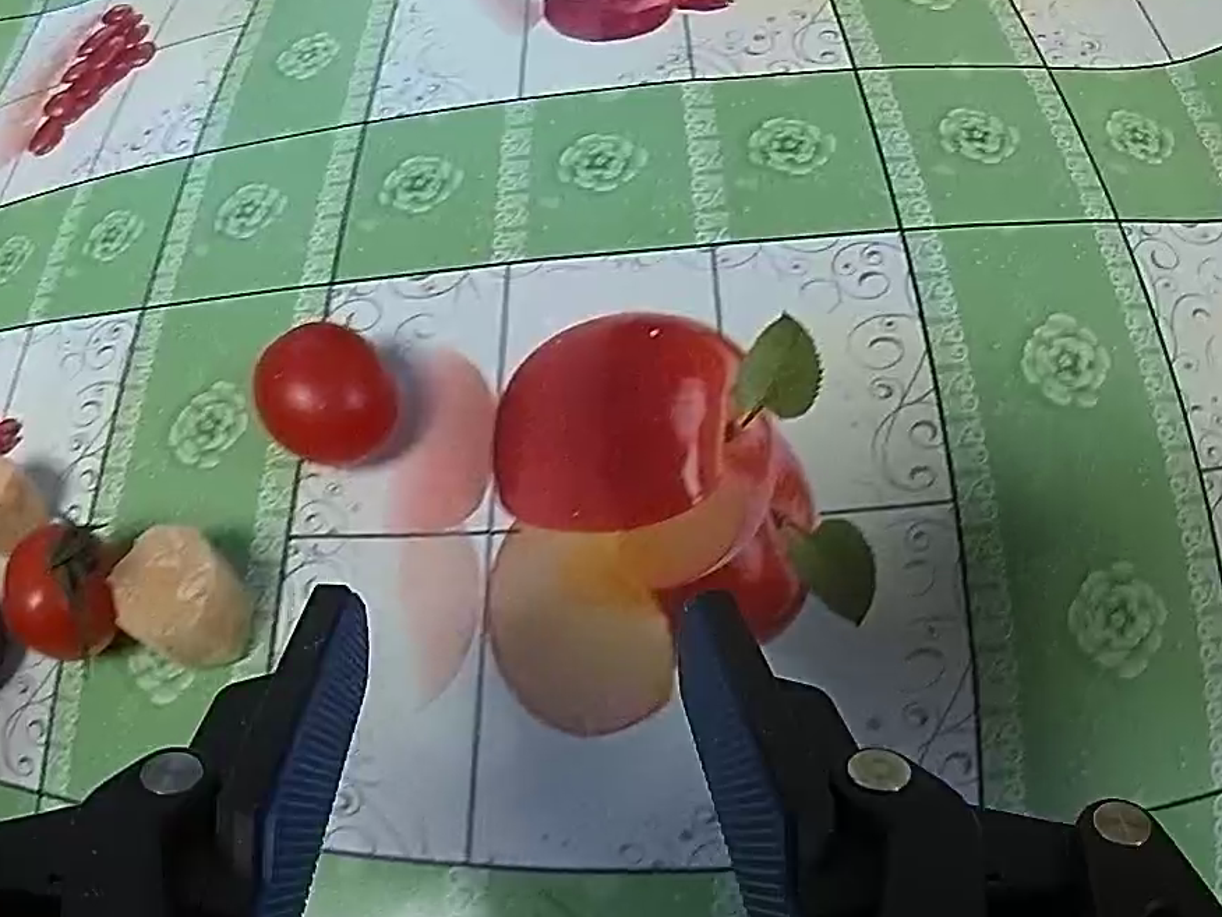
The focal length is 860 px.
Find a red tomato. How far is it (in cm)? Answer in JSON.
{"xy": [327, 391], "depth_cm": 17.3}
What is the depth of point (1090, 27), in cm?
20.4
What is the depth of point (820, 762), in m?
0.078
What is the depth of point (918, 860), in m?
0.062
